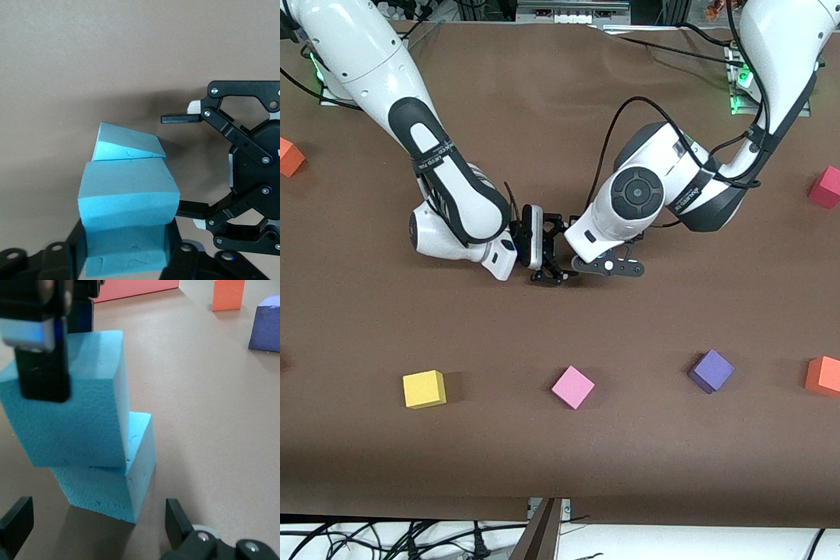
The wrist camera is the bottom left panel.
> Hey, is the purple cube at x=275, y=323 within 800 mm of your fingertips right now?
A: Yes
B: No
A
